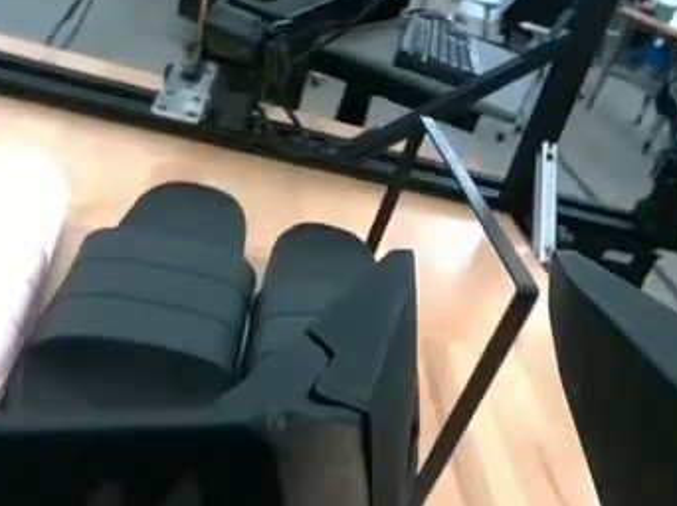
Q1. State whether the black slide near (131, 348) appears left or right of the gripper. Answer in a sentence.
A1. Relative to the end effector, the black slide near (131, 348) falls on the left.

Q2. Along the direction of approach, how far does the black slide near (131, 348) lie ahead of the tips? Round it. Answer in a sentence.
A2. For the fingertips to be even with the black slide near (131, 348), the arm must advance 14cm.

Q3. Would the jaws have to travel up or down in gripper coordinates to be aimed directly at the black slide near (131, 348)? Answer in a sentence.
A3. In the end effector's frame, pointing straight at the black slide near (131, 348) requires the gripper to move down.

